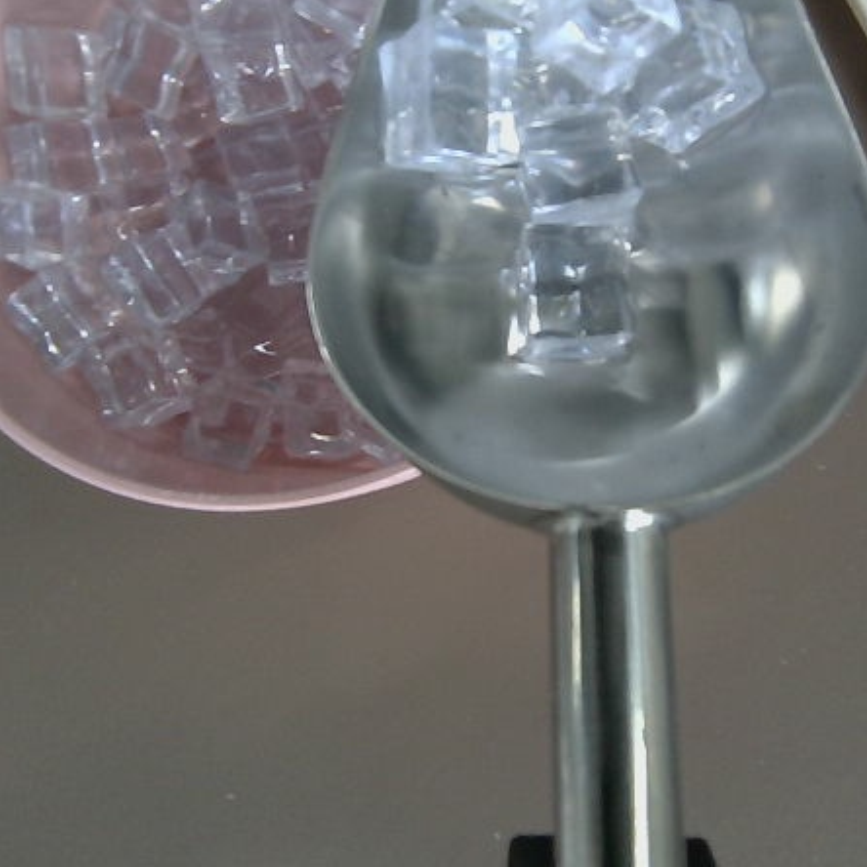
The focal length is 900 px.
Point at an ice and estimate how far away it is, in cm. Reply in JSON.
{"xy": [448, 75], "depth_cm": 17.7}
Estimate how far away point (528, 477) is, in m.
0.15
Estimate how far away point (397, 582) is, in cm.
29.0
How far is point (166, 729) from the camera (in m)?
0.28
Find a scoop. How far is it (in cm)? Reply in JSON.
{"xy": [760, 266], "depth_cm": 17.7}
